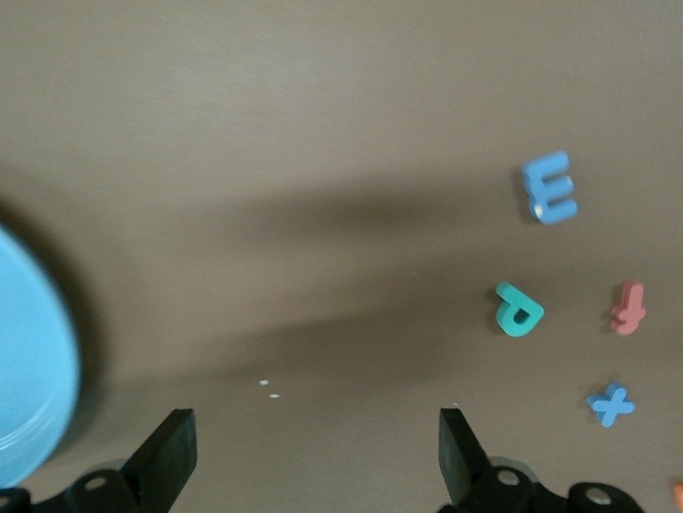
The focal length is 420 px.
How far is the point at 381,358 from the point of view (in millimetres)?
257

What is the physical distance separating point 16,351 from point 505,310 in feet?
0.922

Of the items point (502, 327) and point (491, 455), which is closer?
point (502, 327)

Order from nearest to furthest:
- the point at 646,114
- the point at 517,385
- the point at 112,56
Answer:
1. the point at 112,56
2. the point at 646,114
3. the point at 517,385

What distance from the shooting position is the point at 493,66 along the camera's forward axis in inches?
8.53

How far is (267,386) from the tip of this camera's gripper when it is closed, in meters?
0.101

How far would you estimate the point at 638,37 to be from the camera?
218 mm

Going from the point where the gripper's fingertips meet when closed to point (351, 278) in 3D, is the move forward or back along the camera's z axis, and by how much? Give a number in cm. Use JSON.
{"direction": "forward", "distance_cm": 7.8}

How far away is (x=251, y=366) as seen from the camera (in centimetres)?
25.2

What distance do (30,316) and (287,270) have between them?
0.458 ft

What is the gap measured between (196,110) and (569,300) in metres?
0.243

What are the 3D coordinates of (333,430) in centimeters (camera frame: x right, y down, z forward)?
(-0.7, 11.0, 26.8)

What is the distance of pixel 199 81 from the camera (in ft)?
0.684

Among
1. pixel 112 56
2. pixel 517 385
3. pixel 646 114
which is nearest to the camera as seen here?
pixel 112 56

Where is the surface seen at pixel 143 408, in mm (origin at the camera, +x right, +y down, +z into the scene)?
(-124, 91, 253)

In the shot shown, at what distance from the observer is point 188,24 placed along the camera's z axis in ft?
0.661

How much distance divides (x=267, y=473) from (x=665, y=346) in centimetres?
27.6

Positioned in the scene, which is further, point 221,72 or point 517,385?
point 517,385

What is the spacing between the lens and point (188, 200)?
22.3 cm

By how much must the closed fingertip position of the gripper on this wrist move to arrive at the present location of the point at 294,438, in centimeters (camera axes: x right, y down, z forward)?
(-2.3, 5.3, 10.3)

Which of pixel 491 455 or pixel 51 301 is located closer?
pixel 51 301

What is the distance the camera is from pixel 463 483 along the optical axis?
0.118m

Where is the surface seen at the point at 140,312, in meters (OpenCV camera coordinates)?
(-0.118, 0.030, 0.237)

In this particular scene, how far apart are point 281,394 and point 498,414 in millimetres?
144

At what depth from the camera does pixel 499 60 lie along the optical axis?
0.216 meters

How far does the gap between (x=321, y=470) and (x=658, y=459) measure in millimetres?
241

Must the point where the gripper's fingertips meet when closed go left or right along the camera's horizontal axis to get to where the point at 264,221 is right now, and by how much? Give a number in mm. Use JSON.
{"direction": "left", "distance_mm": 34}
